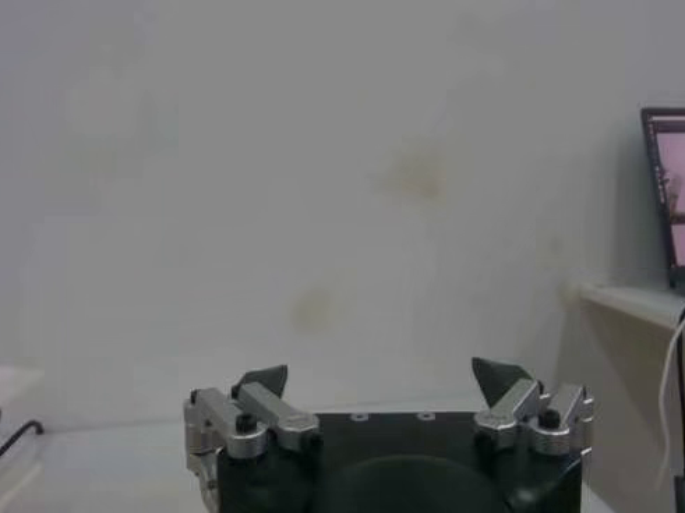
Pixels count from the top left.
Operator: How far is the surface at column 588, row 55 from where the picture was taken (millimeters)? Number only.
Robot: 636
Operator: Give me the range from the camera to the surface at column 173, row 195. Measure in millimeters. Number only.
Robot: 590
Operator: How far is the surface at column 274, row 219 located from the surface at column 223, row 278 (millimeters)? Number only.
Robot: 101
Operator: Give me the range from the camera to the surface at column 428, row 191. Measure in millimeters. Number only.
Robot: 629
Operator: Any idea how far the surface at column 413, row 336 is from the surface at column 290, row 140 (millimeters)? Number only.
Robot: 316
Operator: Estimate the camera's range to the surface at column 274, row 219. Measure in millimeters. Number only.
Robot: 607
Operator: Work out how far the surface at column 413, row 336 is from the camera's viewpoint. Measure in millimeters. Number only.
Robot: 649
